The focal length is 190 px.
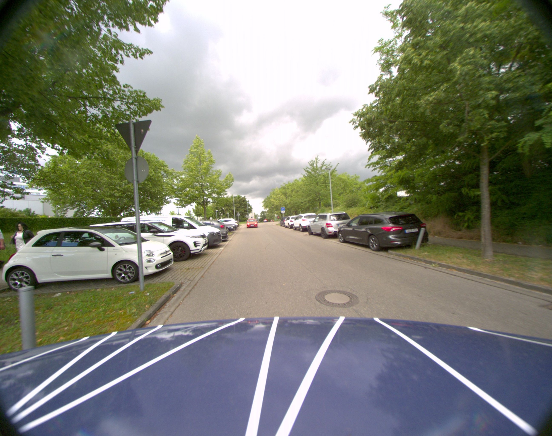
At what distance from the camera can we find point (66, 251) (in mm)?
4902

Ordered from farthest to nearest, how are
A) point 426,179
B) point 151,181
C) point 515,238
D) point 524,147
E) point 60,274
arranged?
point 151,181, point 426,179, point 515,238, point 60,274, point 524,147

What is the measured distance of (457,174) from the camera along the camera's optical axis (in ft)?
28.8

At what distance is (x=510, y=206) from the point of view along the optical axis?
7.04m

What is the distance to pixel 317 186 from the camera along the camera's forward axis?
2733 cm

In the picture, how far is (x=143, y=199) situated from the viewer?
994 inches

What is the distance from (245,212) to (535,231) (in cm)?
7288

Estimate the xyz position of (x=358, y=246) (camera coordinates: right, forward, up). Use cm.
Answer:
(397, 945, -130)

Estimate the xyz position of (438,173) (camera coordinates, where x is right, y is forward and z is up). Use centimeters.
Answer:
(661, 796, 190)

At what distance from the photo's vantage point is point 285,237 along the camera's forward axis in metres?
15.4

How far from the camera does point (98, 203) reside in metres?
22.0

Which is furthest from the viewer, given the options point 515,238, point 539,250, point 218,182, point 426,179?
point 218,182

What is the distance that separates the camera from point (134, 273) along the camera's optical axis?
3.97 meters

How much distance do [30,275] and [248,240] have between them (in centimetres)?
1062

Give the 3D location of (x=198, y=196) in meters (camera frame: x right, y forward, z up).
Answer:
(-6.85, 16.81, 2.06)

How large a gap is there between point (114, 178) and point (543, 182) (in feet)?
107

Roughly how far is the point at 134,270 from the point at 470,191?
11555 millimetres

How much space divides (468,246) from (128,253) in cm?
1097

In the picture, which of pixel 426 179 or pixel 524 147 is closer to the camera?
pixel 524 147

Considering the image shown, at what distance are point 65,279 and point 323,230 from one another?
36.8ft

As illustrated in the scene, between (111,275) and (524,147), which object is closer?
(524,147)

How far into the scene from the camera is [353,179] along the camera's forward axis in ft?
236
